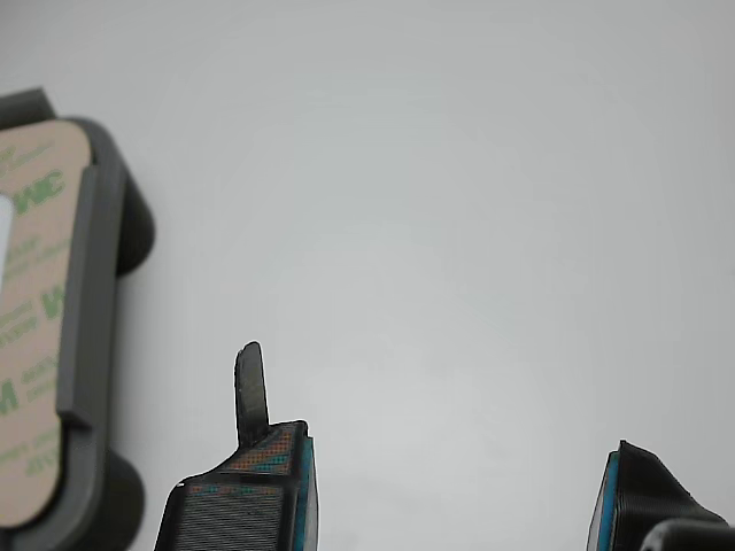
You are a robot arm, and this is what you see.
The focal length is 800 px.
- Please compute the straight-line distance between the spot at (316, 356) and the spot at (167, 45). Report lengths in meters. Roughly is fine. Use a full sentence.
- The real-world distance between the spot at (316, 356) and the spot at (167, 45) is approximately 0.19 m.
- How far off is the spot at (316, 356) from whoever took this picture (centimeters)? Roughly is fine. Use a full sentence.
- The spot at (316, 356) is at a depth of 31 cm.
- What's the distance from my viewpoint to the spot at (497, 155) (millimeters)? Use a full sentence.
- Seen from the camera, the spot at (497, 155) lies at a depth of 340 mm.
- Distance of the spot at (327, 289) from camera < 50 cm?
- yes
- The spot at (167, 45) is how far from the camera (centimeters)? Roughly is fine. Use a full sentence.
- In this image, the depth of the spot at (167, 45) is roughly 38 cm.
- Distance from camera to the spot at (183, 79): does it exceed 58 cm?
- no
